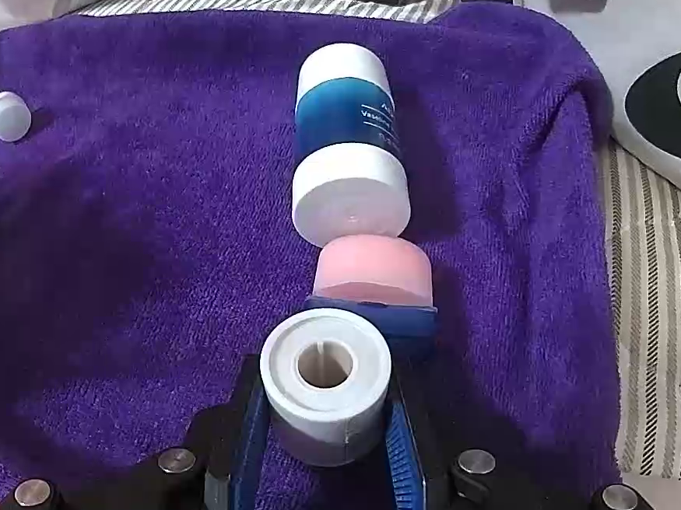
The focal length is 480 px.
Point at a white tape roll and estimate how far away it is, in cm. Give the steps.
Position in the image: (324, 359)
Opposite edges: (270, 403), (390, 369)
Apparent span = sqrt((390 - 270)**2 + (403 - 369)**2) = 125 px
True span ~ 2.8 cm
Depth = focal length * true span / apparent span = 480 * 2.8 / 125 = 10.8 cm
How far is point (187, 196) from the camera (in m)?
0.177
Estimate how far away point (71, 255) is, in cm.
16.3
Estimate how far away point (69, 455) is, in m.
0.119
